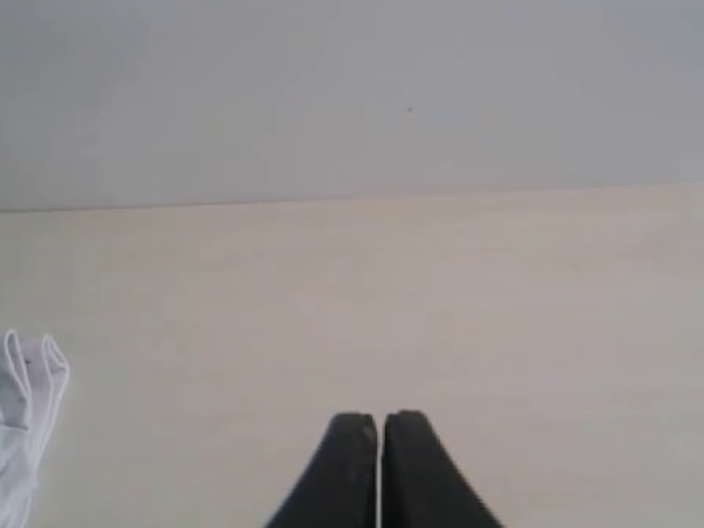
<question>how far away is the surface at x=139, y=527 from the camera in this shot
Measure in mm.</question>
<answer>~373 mm</answer>
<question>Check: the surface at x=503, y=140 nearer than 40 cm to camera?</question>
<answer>no</answer>
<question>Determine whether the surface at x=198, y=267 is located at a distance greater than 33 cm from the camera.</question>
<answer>yes</answer>
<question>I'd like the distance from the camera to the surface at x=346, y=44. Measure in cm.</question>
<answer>~60 cm</answer>
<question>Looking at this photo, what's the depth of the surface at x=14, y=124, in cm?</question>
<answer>~64 cm</answer>
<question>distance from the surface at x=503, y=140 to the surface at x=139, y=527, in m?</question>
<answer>~0.43 m</answer>
